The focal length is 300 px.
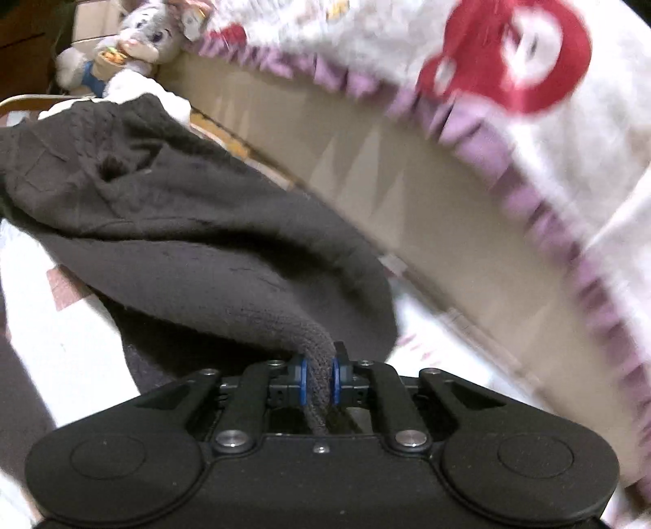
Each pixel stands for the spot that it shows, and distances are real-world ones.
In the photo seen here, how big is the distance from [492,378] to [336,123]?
0.441m

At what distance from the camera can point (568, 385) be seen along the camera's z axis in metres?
0.307

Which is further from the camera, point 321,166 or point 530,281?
point 321,166

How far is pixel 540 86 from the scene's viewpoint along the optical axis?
0.207m

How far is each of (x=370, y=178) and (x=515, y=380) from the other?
367 mm

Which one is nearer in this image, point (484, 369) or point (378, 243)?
point (484, 369)

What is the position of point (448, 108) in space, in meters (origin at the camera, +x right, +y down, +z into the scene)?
(0.150, -0.215, 0.297)

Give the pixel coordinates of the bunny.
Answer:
[134,36]

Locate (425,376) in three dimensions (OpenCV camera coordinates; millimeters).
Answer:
(33, 28, 90)

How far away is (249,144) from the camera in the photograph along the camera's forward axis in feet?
1.990

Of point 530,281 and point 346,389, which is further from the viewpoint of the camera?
point 530,281

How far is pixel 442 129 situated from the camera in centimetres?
31.6

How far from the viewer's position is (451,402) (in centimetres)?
7.2

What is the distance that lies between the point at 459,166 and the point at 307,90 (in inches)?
11.41

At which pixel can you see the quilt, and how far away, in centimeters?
(508, 101), 23.8 centimeters

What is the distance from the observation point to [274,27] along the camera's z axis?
16.34 inches

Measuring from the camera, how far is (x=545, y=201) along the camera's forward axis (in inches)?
9.95

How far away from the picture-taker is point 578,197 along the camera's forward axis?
227 mm

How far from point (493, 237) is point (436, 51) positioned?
0.246 m
